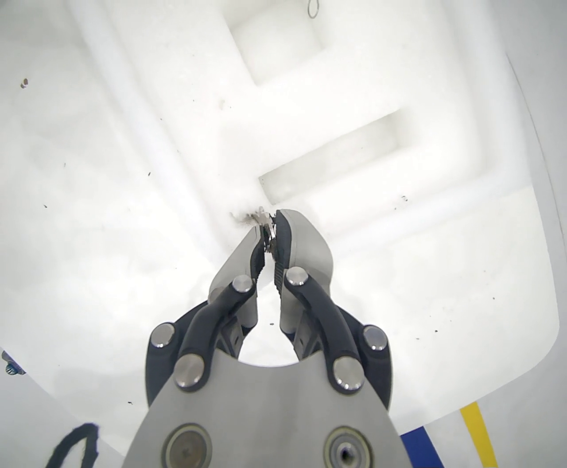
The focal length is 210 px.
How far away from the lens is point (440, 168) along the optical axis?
0.491 feet

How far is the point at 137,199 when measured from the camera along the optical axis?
0.572ft

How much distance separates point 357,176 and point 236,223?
0.103m

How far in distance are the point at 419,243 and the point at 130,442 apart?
445 millimetres

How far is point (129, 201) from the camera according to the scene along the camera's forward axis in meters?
0.175

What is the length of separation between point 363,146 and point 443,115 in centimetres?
5.5

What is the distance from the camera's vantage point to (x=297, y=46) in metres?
0.124

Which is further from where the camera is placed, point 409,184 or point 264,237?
point 409,184

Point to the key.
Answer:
(264, 220)

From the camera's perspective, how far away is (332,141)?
0.151m

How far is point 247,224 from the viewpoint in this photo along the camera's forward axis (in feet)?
0.579

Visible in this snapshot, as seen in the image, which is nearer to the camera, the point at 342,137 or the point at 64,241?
the point at 342,137

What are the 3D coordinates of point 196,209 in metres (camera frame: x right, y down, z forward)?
(-0.064, -0.015, 0.175)

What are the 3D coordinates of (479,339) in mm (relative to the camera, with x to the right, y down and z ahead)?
(213, 115, 197)

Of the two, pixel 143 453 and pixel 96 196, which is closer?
pixel 143 453

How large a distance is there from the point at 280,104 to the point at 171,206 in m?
0.117

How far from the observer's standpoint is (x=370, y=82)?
5.06 inches

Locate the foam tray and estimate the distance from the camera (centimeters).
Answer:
[354,88], 13.1 centimeters

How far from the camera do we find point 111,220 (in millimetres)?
181
